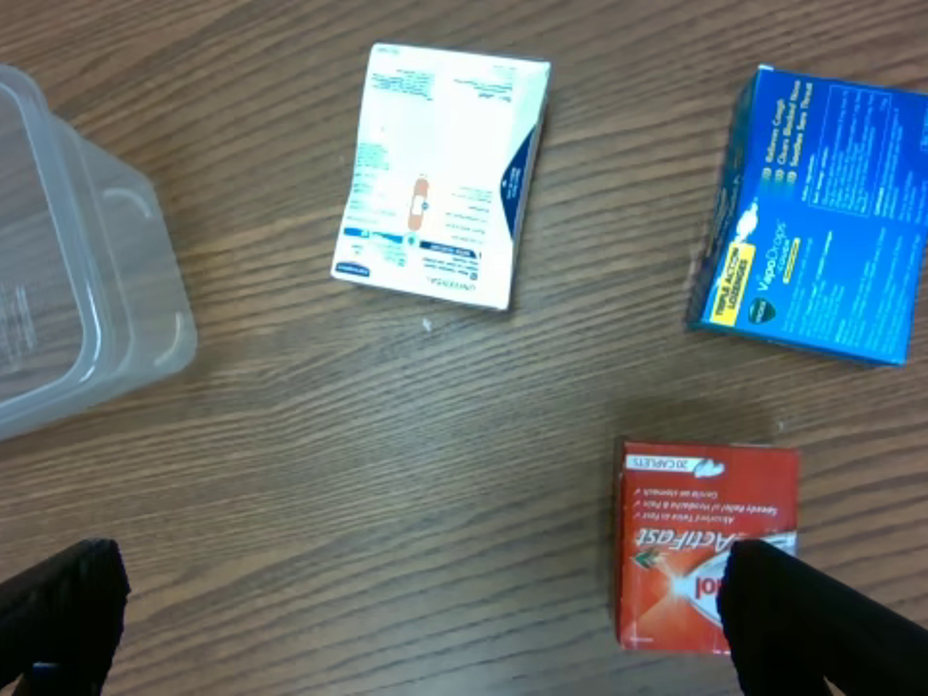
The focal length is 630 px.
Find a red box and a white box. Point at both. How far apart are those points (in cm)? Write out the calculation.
Red box: pixel (710, 495), depth ≈ 26.1 cm
White box: pixel (451, 115), depth ≈ 27.7 cm
Difference across the image ≈ 19.7 cm
Depth difference = 27.7 − 26.1 = 1.6 cm
Distance = √(difference across the image² + depth difference²) = √(19.7² + 1.6²) = 19.8 cm
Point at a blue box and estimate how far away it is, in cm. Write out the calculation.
Location: (841, 145)
Edges: (796, 346), (858, 85)
Apparent span = √((858 − 796)² + (346 − 85)²) = 268 px
Real span ≈ 11.3 cm
Distance from the camera = focal length × real span ÷ apparent span = 630 × 11.3 ÷ 268 = 26.6 cm
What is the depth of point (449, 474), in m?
0.309
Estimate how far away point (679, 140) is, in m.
0.298
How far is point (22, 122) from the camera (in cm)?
26.8
